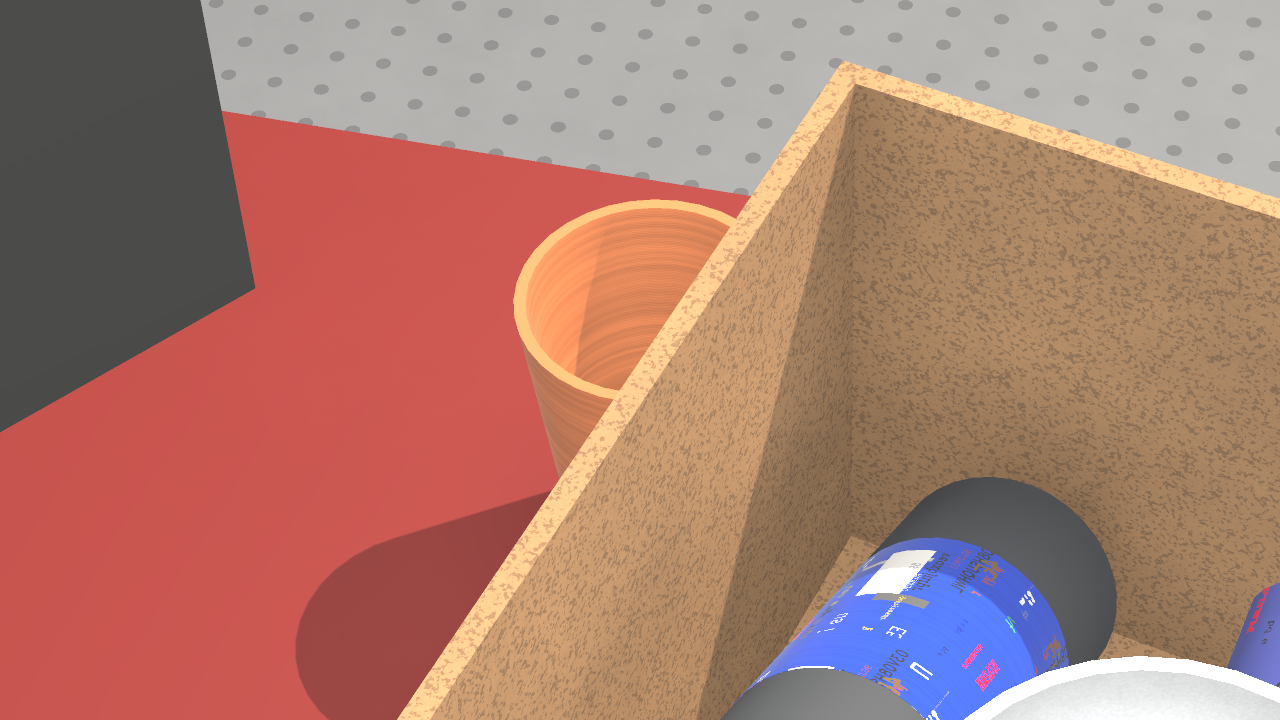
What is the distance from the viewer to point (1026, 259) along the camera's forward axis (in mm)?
770

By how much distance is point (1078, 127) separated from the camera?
1900mm

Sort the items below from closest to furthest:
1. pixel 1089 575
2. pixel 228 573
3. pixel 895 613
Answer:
1. pixel 895 613
2. pixel 1089 575
3. pixel 228 573

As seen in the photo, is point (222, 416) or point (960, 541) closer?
point (960, 541)

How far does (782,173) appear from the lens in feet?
2.420

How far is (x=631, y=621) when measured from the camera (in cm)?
73.5

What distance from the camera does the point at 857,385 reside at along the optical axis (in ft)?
2.736

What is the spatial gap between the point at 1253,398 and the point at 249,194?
0.341 metres

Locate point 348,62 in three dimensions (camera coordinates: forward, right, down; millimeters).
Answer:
(1962, -174, -178)

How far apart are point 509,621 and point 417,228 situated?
0.319 meters

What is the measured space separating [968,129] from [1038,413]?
91 millimetres

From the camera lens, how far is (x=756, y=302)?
2.436ft

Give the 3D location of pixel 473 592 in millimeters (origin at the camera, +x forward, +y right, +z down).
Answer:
(877, -44, 62)

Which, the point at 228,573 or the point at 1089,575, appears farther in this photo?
the point at 228,573

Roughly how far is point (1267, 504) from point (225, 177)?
26.3 cm

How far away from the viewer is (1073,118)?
1.905m

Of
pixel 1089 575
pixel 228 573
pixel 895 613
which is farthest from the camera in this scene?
pixel 228 573

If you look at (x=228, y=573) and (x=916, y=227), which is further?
(x=228, y=573)

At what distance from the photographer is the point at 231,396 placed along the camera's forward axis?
3.042ft

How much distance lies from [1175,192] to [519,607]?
0.180 meters

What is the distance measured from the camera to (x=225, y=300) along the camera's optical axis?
2.438ft

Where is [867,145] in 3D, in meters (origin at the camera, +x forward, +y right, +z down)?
(0.769, 0.053, -0.050)

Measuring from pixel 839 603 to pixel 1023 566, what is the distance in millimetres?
50
